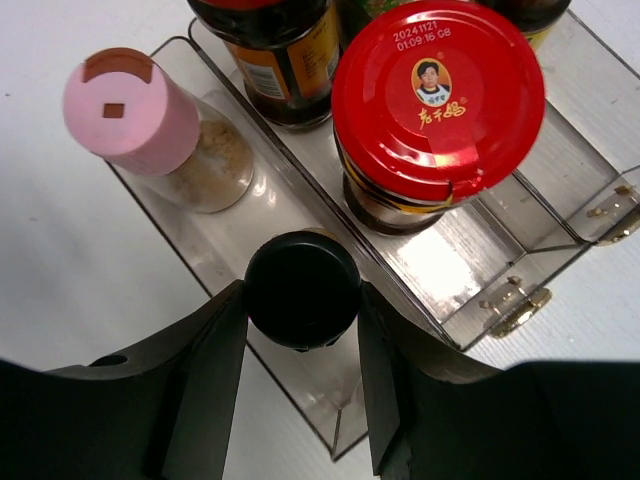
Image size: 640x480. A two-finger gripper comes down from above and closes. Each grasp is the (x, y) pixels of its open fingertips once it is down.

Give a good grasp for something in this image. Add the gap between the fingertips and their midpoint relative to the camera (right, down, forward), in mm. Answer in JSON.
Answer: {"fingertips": [[117, 191], [201, 76]], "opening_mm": 69, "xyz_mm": [-78, -54, 188]}

